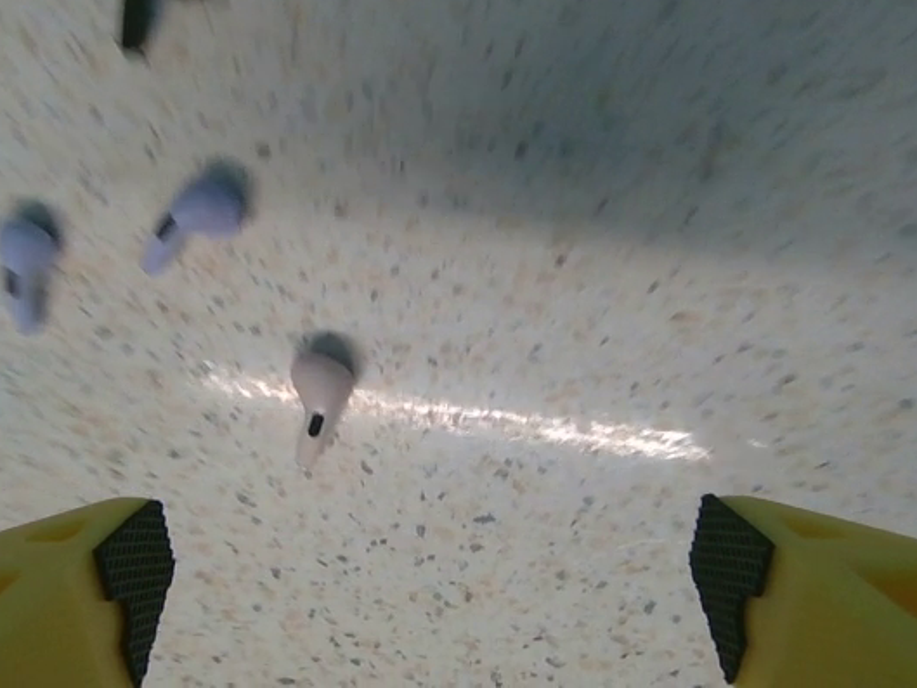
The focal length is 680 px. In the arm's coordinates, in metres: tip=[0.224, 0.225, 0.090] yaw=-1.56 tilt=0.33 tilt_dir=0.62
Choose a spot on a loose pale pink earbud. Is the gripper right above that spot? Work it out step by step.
Loose pale pink earbud: at (321, 385)
Spot straight below the gripper: (488, 359)
Error right in the picture ≈ -0.040 m
Error up in the picture ≈ -0.007 m
Picture right, in the arm's axes = (cos(yaw), sin(yaw)) = (cos(-1.56), sin(-1.56)) = (0.011, -1.000)
Picture up, in the arm's axes = (-sin(yaw), cos(yaw)) = (1.000, 0.011)
Move = error right × picture right + error up × picture up = -0.040 × (0.011, -1.000) + (-0.007) × (1.000, 0.011) = (-0.007, 0.040) m
Target = tip + move = (0.224, 0.225) + (-0.007, 0.040) = (0.217, 0.265) m
Length of the move = √((-0.007)² + 0.040²) = 0.041 m
Lined up (within 0.02 m)? 0.041 ≥ 0.02, so no
